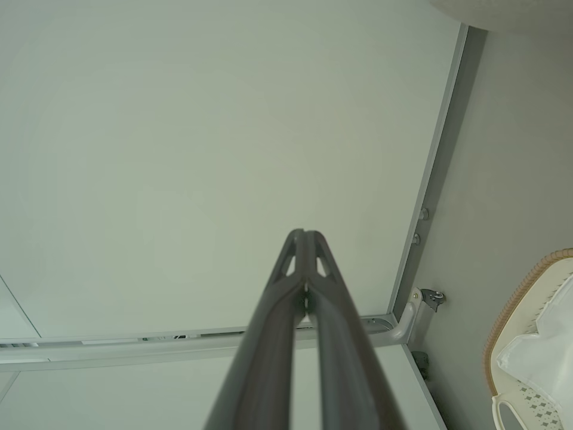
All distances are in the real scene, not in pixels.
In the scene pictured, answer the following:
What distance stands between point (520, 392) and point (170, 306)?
33.66 inches

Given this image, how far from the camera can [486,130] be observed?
2.033 ft

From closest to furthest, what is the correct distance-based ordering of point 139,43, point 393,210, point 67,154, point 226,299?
point 139,43 < point 67,154 < point 393,210 < point 226,299

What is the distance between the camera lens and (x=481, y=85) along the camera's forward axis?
24.72 inches

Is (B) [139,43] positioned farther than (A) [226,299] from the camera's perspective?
No

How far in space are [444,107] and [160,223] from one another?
734 mm

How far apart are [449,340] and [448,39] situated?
2.390 feet

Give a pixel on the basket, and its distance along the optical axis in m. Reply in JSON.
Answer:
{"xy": [517, 299], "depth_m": 0.389}

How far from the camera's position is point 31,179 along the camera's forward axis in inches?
26.01

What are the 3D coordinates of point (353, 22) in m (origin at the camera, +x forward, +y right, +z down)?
(0.560, 0.129, -0.373)

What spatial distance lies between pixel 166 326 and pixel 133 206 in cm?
44.4

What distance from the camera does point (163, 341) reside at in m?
0.943

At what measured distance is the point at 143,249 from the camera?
78.6 cm

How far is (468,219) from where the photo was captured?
0.685m

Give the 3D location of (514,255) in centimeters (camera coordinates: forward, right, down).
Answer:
(55.4, 44.6, 8.0)

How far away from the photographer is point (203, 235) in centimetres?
78.3

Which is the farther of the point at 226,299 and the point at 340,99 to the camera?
the point at 226,299

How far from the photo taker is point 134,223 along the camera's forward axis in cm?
74.3
